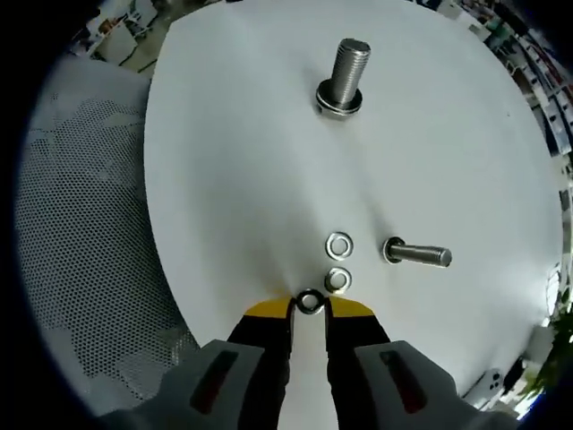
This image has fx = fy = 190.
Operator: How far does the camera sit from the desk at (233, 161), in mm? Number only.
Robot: 129
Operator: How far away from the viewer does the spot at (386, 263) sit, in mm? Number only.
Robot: 125
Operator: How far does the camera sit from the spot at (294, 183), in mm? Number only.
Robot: 129
